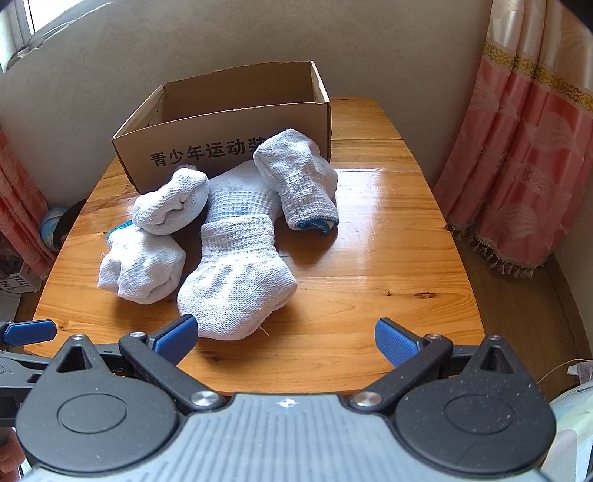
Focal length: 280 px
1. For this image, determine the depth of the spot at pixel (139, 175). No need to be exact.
roughly 14 inches
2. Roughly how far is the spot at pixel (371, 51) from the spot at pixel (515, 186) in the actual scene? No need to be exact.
roughly 25 inches
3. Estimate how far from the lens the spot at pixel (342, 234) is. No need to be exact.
roughly 12 inches
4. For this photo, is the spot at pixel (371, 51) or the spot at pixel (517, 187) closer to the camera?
the spot at pixel (371, 51)
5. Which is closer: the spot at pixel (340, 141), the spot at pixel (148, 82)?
the spot at pixel (340, 141)
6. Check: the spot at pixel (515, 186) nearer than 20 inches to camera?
no
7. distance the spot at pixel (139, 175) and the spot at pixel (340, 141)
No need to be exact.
roughly 13 inches
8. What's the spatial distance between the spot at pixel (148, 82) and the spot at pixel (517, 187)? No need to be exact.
roughly 47 inches
